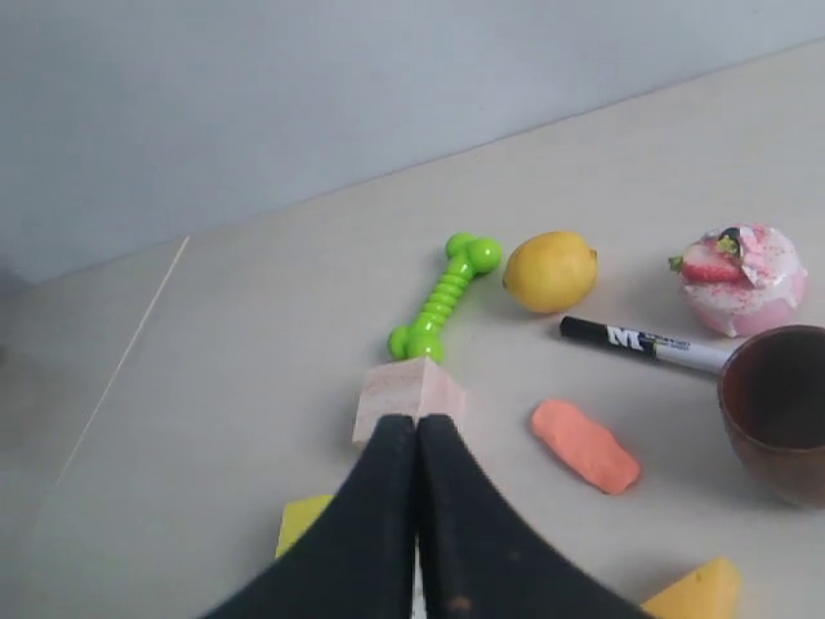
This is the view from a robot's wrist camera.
Is the black marker at (634, 342) to the gripper's left or to its right?
Answer: Right
Estimate the camera's range to the black marker at (634, 342). Round it.
Answer: 43 centimeters
